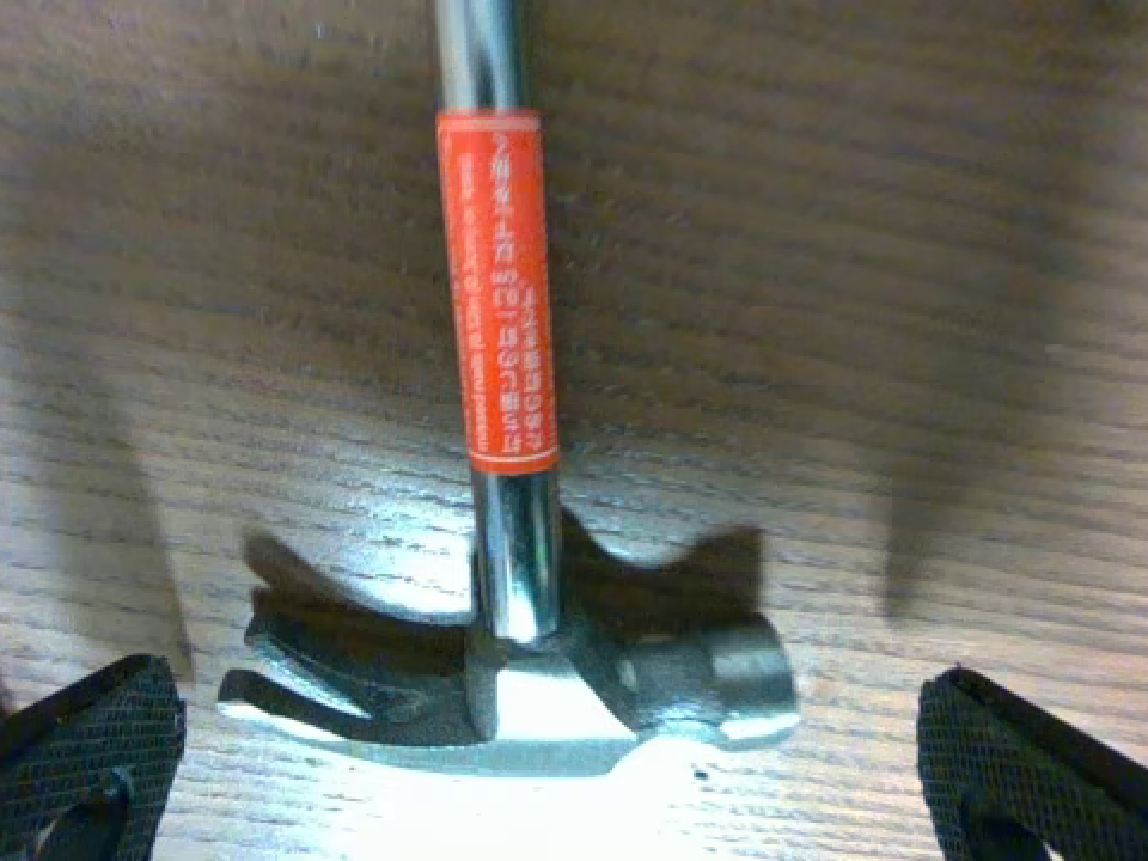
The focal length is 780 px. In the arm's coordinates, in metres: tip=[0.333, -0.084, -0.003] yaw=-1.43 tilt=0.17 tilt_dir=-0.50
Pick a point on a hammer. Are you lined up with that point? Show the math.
Hammer: at (556, 694)
Where the gripper would land: (545, 706)
Offset right in the image ≈ 0.001 m
Offset up in the image ≈ 0.006 m
Image right, in the arm's axes = (cos(yaw), sin(yaw)) = (cos(-1.43), sin(-1.43)) = (0.140, -0.990)
Image up, in the arm's axes = (-sin(yaw), cos(yaw)) = (0.990, 0.140)
Move = offset right × image right + offset up × image up = 0.001 × (0.140, -0.990) + 0.006 × (0.990, 0.140) = (0.006, 0.000) m
Goal = tip + move = (0.333, -0.084) + (0.006, 0.000) = (0.339, -0.084) m
Length of the move = √(0.006² + 0.000²) = 0.006 m
Lined up (within 0.02 m)? 0.006 < 0.02, so yes
